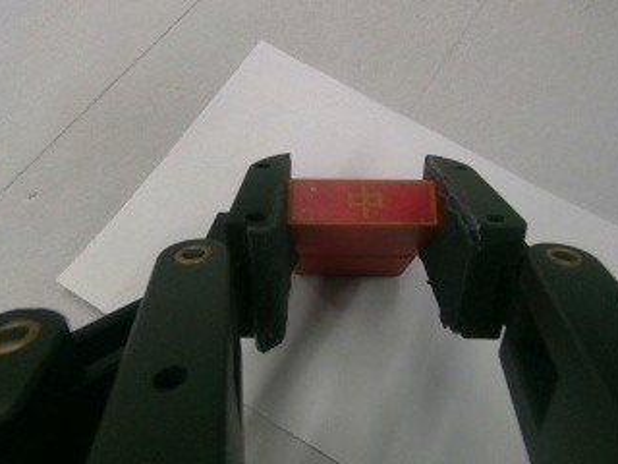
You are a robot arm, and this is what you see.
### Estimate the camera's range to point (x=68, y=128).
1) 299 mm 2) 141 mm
2) 141 mm

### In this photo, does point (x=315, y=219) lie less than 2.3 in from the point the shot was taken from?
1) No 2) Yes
1) No

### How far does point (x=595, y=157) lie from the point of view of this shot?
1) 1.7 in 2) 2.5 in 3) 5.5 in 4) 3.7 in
3) 5.5 in

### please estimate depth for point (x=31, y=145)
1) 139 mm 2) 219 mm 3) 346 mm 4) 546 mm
1) 139 mm

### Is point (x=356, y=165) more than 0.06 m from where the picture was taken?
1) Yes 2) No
1) Yes

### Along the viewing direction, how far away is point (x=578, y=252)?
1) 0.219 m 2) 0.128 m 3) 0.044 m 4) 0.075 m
4) 0.075 m

